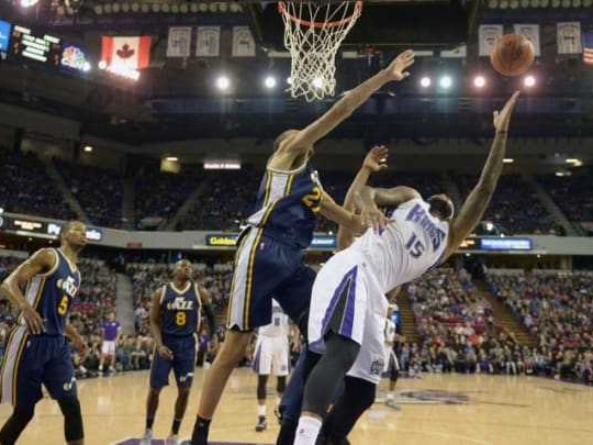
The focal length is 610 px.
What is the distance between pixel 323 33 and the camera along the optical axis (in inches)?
383

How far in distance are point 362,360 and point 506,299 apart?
25587 millimetres

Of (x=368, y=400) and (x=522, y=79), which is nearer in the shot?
(x=368, y=400)

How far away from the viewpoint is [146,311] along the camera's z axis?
80.4ft

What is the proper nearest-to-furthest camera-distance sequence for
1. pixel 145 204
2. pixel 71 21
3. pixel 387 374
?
pixel 387 374, pixel 71 21, pixel 145 204

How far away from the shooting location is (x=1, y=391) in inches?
181

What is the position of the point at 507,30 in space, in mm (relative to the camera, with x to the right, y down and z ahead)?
(7933, -7211, 22568)

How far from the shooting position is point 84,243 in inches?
203

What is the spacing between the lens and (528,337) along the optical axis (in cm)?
2473

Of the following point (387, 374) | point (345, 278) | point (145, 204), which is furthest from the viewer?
point (145, 204)

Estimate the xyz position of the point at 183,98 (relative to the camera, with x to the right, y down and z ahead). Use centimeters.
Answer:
(-532, -588, 2903)

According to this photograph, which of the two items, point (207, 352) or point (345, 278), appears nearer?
point (345, 278)

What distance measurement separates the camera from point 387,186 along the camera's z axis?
113 ft

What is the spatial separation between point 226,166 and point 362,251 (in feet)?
105

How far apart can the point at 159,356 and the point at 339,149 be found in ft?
93.7

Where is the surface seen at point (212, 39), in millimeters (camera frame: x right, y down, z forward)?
(-3117, -6820, 22746)

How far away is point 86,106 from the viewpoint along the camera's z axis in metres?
31.5

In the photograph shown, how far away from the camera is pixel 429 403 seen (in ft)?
38.0

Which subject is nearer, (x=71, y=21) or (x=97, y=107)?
(x=71, y=21)

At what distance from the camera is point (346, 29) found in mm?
8652

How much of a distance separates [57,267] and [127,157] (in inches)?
1283

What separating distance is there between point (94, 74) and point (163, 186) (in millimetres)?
9299

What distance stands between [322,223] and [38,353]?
88.1 feet
